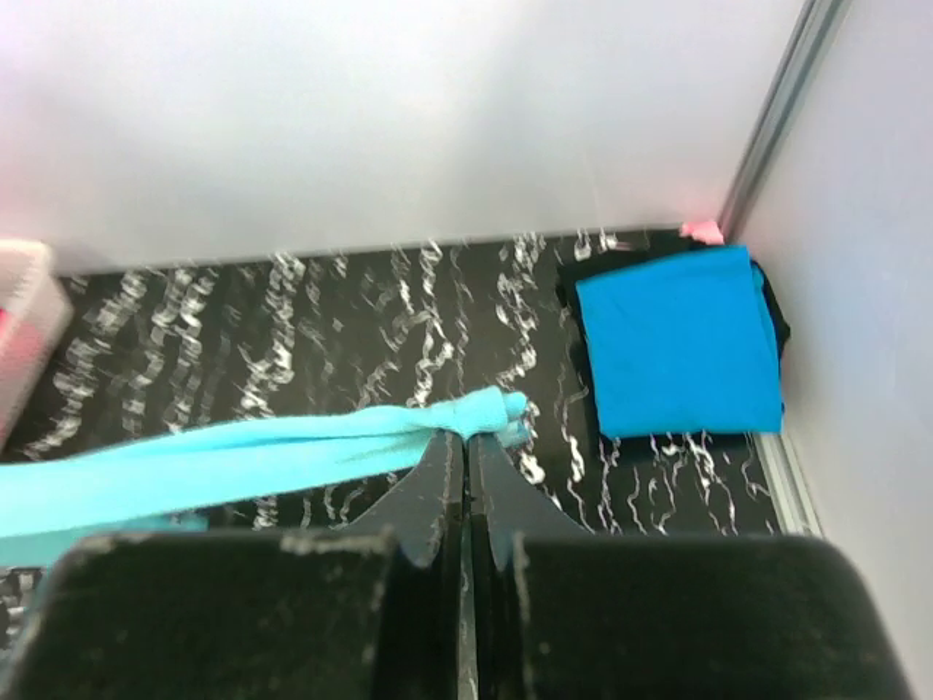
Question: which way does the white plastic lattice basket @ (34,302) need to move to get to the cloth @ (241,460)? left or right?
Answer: Right.

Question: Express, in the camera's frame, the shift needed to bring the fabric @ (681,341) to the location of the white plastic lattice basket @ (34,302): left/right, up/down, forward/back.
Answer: Left by 31.7 in / up by 2.1 in / forward by 3.7 in.

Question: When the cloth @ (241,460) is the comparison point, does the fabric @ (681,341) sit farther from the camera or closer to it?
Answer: Farther.

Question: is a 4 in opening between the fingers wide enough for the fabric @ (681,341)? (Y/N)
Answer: N.

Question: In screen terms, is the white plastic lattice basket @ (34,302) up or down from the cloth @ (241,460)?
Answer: Up.

